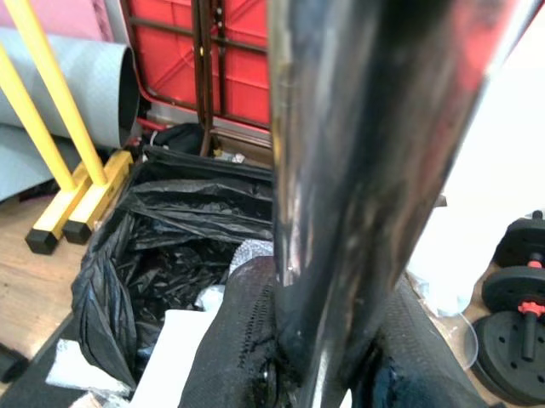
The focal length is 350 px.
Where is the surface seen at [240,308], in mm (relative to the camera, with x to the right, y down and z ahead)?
(-6, 20, 65)

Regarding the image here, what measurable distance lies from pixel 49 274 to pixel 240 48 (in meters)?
0.751

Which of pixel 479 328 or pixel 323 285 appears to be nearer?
pixel 323 285

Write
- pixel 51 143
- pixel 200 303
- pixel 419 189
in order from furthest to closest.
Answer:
1. pixel 51 143
2. pixel 200 303
3. pixel 419 189

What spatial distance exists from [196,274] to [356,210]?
2.535 feet

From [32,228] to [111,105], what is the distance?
0.384 m

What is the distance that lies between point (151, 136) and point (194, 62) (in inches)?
14.44

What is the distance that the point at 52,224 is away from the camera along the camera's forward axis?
0.910 m

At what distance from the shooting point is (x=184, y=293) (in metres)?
0.766

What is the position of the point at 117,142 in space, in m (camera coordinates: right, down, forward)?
(-0.423, -0.158, 0.942)

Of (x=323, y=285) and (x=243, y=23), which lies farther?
(x=243, y=23)

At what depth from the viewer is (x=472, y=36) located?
0.123 ft

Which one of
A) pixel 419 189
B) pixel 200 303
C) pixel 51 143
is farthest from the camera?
pixel 51 143

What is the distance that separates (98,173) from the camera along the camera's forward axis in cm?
97.4

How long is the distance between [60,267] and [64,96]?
0.437 meters

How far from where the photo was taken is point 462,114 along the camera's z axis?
4.1 centimetres

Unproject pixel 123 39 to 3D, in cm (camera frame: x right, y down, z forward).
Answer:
(-42.1, -45.8, 98.0)

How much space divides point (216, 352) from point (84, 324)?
2.141 ft

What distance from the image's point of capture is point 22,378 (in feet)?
2.403

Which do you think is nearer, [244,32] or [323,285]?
[323,285]

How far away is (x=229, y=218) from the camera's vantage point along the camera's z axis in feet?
2.200

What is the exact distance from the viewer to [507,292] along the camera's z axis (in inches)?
32.77

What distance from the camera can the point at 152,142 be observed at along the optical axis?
1.091m
